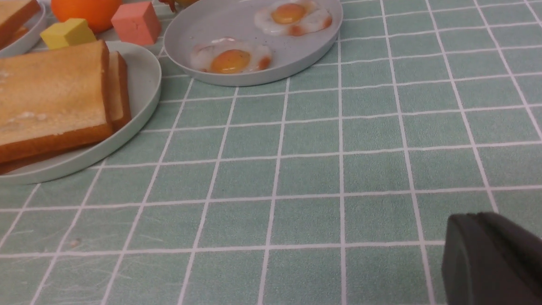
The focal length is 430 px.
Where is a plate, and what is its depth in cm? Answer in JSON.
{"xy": [218, 18], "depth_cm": 49.8}
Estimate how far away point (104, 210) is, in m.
0.313
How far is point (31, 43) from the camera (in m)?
0.501
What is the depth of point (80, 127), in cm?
33.0
